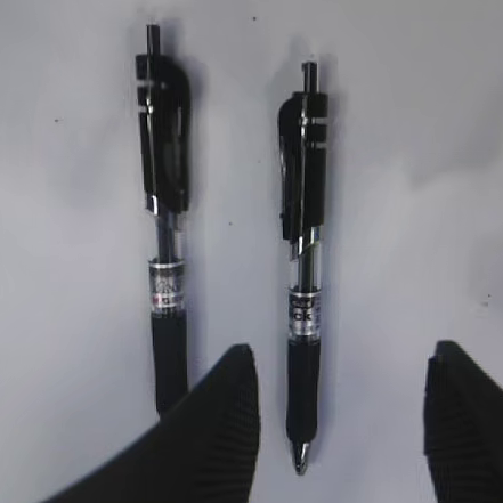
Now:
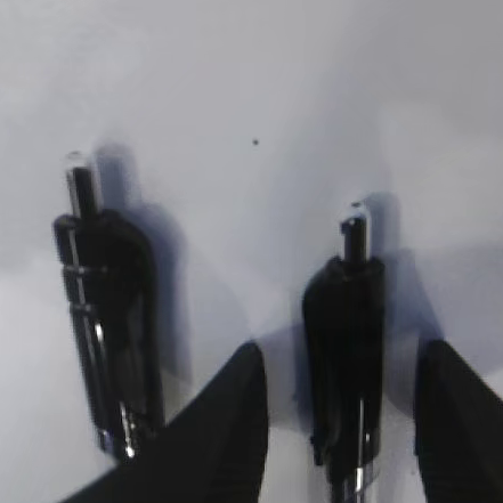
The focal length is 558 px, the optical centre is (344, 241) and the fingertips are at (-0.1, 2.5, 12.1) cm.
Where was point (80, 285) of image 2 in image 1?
[148, 93]
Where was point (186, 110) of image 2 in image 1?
out of view
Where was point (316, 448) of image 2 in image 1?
[284, 223]
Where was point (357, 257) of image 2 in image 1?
[311, 87]
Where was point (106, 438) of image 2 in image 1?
[154, 201]
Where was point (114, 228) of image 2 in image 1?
[170, 61]
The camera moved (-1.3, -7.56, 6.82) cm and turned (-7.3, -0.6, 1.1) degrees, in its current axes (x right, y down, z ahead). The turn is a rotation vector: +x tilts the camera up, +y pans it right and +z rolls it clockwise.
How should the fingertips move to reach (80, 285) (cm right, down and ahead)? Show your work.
In image 1: (148, 93)
Lens distortion: small
Without the rotation = (148, 93) rotated by (7.3, 0.6, -1.1) degrees = (143, 19)
Parallax in y = 19 - 285 = -266 px
Pixels from centre = 19 - 241 = -222 px
Depth = (focal length * move down - pixels from centre * move ahead) / parallax = (558 * (-7.56) - (-222) * 6.82) / (-266) = (-4218.48 - (-1514.04)) / (-266) = -2704.44 / (-266) = 10.2 cm
Right of the camera = (x - centre x) * depth / focal length = (80 - 344) * 10.2 / 558 = -4.8 cm
Down from the camera = (y - centre y) * depth / focal length = (285 - 241) * 10.2 / 558 = 0.8 cm
From the fingertips = (right, down, depth) - fingertips = (-4.8, 0.8, 10.2) - (-0.1, 2.5, 12.1) = (-4.7, -1.7, -1.9) cm
Would closing now pinch that exact spot? no
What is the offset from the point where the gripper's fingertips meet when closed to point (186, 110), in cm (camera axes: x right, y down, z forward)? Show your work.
In image 1: out of view, so can't triangulate
Depth by eye: about 10.1 cm
Right of the camera = (x - centre x) * depth / focal length = (186 - 344) * 10.1 / 558 = -2.9 cm
Down from the camera = (y - centre y) * depth / focal length = (110 - 241) * 10.1 / 558 = -2.4 cm
From the fingertips = (right, down, depth) - fingertips = (-2.9, -2.4, 10.1) - (-0.1, 2.5, 12.1) = (-2.8, -4.9, -2.0) cm
Would closing now pinch that exact spot? no
